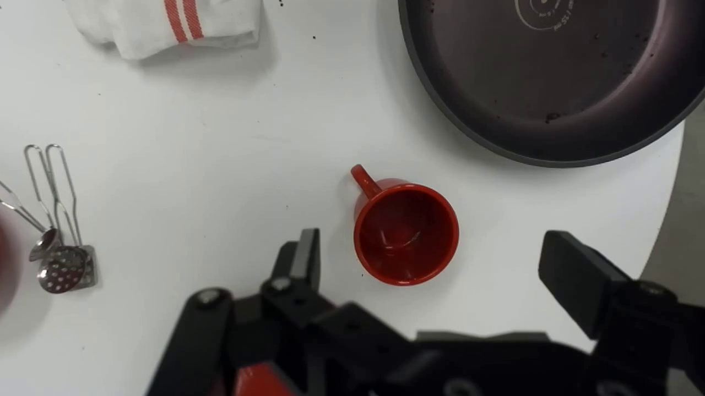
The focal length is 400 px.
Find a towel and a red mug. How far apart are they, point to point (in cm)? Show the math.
Towel: pixel (145, 25), depth ≈ 34.0 cm
Red mug: pixel (407, 231), depth ≈ 42.3 cm
Offset in the image plane ≈ 29.4 cm
Depth offset = 42.3 - 34.0 = 8.3 cm
Distance = √(offset in the image plane² + depth offset²) = √(29.4² + 8.3²) = 30.5 cm
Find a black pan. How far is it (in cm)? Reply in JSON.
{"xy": [564, 78], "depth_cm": 40.8}
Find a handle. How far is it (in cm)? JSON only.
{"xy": [370, 188], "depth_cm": 35.0}
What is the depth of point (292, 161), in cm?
40.8
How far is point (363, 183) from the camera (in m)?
0.35
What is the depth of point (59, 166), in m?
0.40
